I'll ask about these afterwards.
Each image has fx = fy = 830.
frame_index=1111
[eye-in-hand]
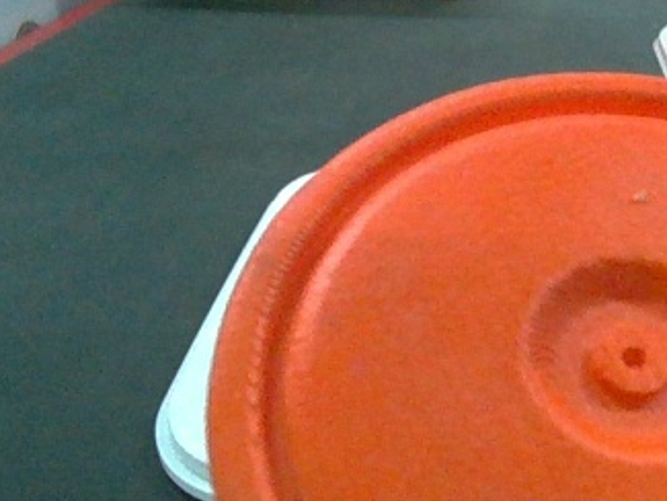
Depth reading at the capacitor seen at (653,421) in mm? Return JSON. {"answer_mm": 68}
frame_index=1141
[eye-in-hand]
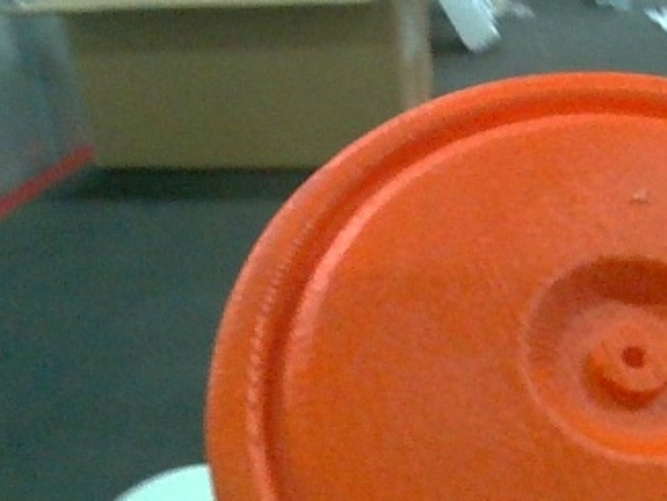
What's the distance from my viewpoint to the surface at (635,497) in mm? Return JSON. {"answer_mm": 66}
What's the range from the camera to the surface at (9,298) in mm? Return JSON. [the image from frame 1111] {"answer_mm": 567}
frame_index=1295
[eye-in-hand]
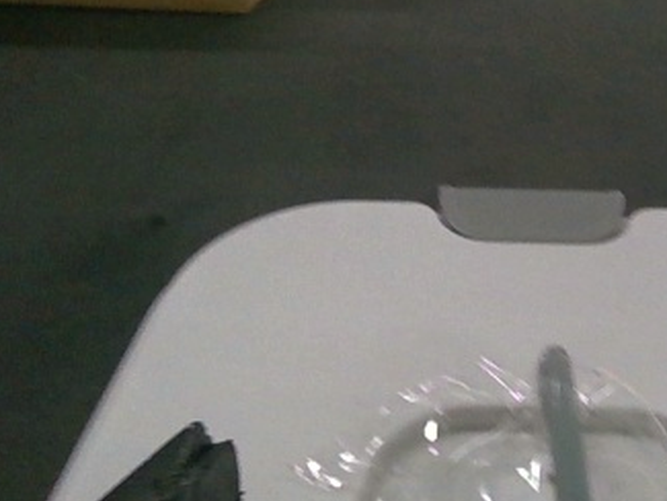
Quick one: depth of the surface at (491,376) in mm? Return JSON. {"answer_mm": 215}
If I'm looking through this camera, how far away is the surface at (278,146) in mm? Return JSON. {"answer_mm": 718}
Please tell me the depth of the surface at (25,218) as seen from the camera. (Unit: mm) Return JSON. {"answer_mm": 638}
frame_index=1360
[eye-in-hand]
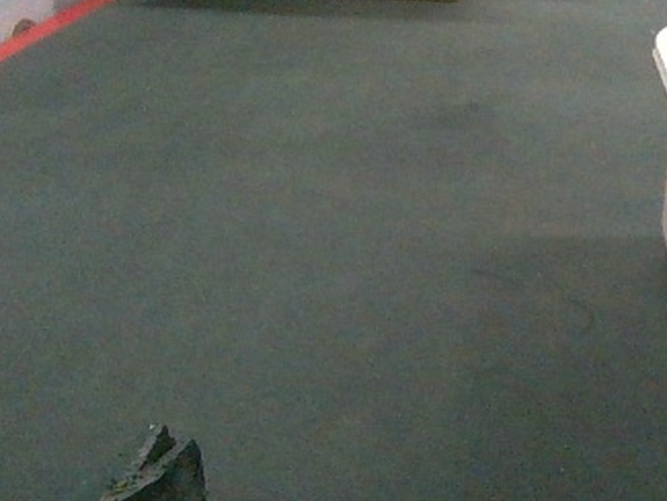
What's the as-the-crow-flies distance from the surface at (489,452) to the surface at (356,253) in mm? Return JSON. {"answer_mm": 215}
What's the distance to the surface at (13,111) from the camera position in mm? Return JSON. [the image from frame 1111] {"answer_mm": 878}
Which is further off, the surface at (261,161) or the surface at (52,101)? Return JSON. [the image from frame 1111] {"answer": "surface at (52,101)"}
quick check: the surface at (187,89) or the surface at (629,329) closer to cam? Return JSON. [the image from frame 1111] {"answer": "surface at (629,329)"}
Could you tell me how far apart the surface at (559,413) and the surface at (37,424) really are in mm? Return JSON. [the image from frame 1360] {"answer_mm": 269}
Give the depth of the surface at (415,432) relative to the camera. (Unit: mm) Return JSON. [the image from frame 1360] {"answer_mm": 420}
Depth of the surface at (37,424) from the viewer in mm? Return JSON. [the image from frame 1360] {"answer_mm": 451}
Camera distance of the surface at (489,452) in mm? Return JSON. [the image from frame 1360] {"answer_mm": 402}
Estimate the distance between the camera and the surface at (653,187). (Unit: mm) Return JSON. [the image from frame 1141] {"answer_mm": 67}
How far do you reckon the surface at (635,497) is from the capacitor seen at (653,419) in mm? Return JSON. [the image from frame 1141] {"answer_mm": 7}
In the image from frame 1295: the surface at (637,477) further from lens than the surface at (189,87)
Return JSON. {"answer": false}
